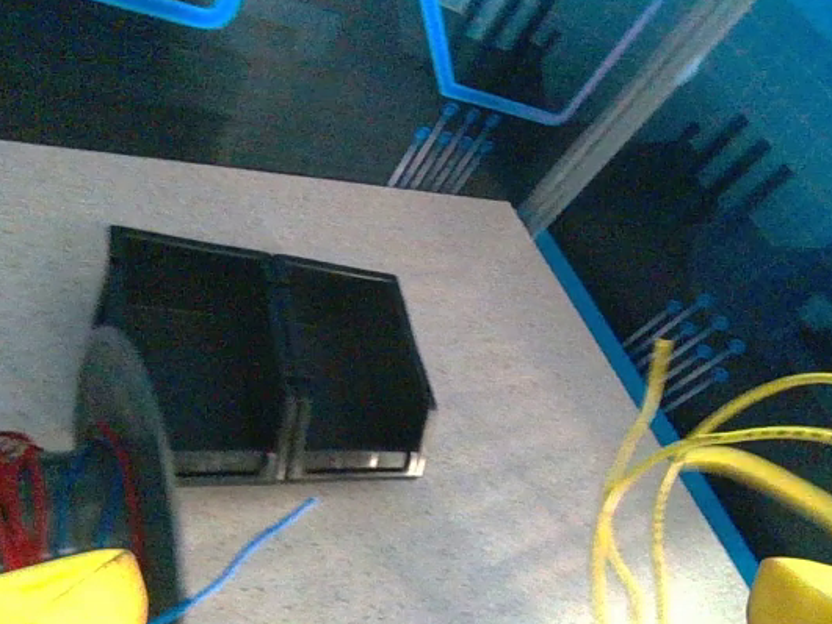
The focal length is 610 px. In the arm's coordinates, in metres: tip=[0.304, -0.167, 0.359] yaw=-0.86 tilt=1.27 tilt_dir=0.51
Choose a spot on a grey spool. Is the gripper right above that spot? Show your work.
Grey spool: at (119, 530)
Where the gripper would land: below the image
Offset right in the image ~ -0.039 m
Offset up in the image ~ 0.084 m
Image right, in the arm's axes = (cos(yaw), sin(yaw)) = (cos(-0.86), sin(-0.86)) = (0.652, -0.758)
Image up, in the arm's axes = (-sin(yaw), cos(yaw)) = (0.758, 0.652)
Move = offset right * image right + offset up * image up = -0.039 * (0.652, -0.758) + 0.084 * (0.758, 0.652) = (0.038, 0.084) m
Target = tip + move = (0.304, -0.167) + (0.038, 0.084) = (0.342, -0.083) m
Length of the move = sqrt(0.038**2 + 0.084**2) = 0.092 m
Lined up (within 0.02 m)? 0.092 >= 0.02, so no
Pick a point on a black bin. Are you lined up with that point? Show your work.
Black bin: at (271, 358)
Where the gripper would land: below the image
Offset right in the image ~ 0.018 m
Offset up in the image ~ 0.262 m
Image right, in the arm's axes = (cos(yaw), sin(yaw)) = (cos(-0.86), sin(-0.86)) = (0.652, -0.758)
Image up, in the arm's axes = (-sin(yaw), cos(yaw)) = (0.758, 0.652)
Move = offset right * image right + offset up * image up = 0.018 * (0.652, -0.758) + 0.262 * (0.758, 0.652) = (0.210, 0.157) m
Target = tip + move = (0.304, -0.167) + (0.210, 0.157) = (0.514, -0.010) m
Length of the move = sqrt(0.210**2 + 0.157**2) = 0.262 m
Lined up (within 0.02 m)? 0.262 >= 0.02, so no
